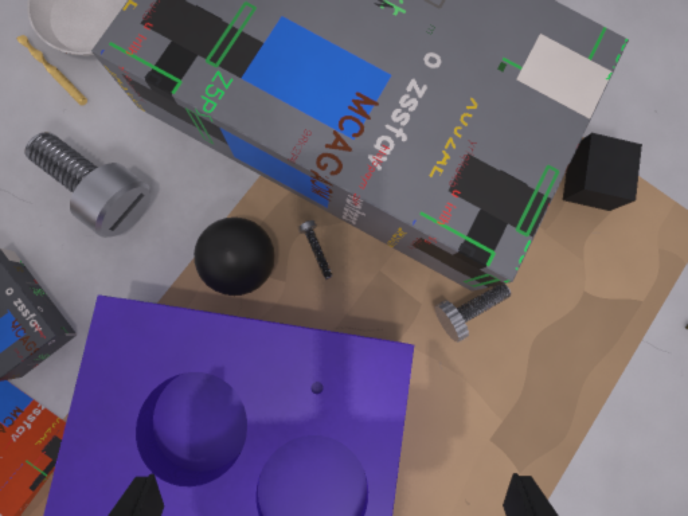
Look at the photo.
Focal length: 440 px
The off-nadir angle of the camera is 9°.
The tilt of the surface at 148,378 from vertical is 90°.
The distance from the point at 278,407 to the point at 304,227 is 10 centimetres.
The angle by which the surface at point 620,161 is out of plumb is 90°.
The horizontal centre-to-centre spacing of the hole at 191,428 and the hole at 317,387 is 6 centimetres.
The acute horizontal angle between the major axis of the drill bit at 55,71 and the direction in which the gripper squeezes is 45°.
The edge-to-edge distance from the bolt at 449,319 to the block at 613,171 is 7 centimetres.
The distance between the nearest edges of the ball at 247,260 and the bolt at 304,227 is 2 centimetres.
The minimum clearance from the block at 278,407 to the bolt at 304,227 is 3 centimetres.
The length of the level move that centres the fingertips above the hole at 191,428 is 6 centimetres.
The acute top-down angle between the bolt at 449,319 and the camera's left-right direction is 29°.
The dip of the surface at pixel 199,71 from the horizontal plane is 0°.
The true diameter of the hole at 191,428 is 5 centimetres.
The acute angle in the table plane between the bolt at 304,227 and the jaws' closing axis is 66°.
